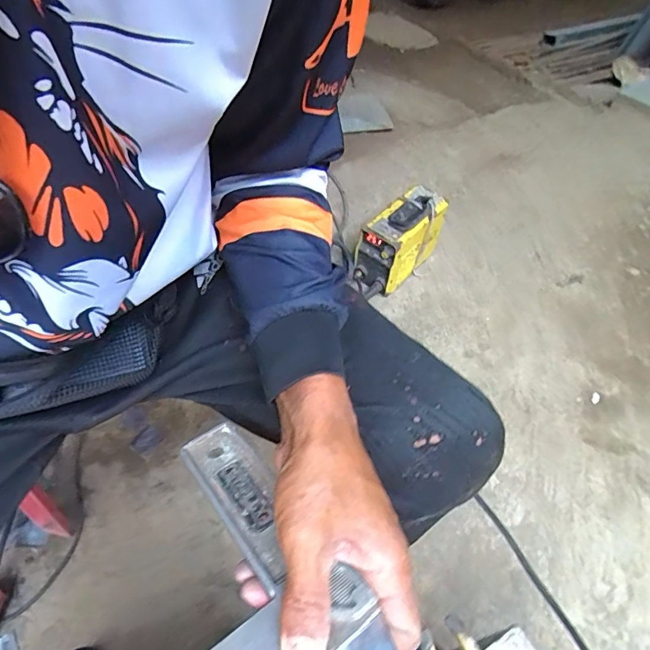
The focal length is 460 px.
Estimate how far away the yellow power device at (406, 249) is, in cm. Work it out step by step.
Edges: (356, 287), (445, 199)
True size ~ 29.3 cm
Apparent size = sqrt((445 - 356)**2 + (287 - 199)**2) = 125 px
Distance from the camera = focal length * true size / apparent size = 460 * 29.3 / 125 = 107.8 cm
